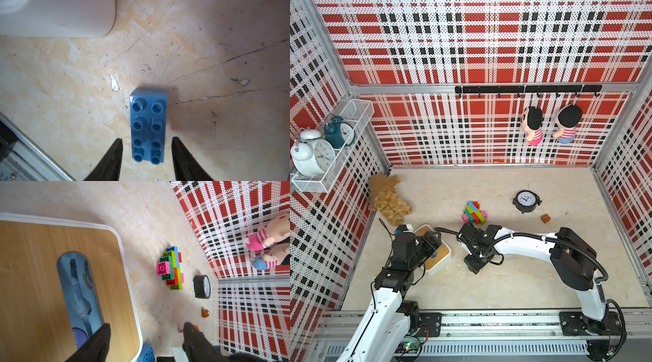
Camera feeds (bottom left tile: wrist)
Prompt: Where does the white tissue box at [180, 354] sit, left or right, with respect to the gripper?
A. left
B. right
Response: B.

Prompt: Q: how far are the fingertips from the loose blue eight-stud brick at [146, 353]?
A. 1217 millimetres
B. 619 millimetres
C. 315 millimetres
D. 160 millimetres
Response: D.

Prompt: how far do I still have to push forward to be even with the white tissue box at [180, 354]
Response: 15 millimetres

